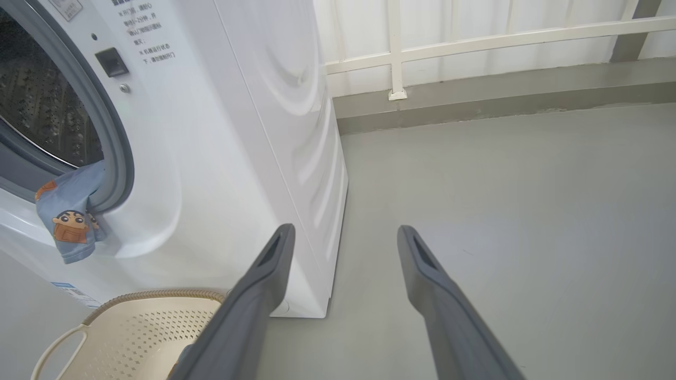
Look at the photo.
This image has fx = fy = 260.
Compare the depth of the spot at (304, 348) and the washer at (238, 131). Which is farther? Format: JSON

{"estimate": "spot at (304, 348)"}

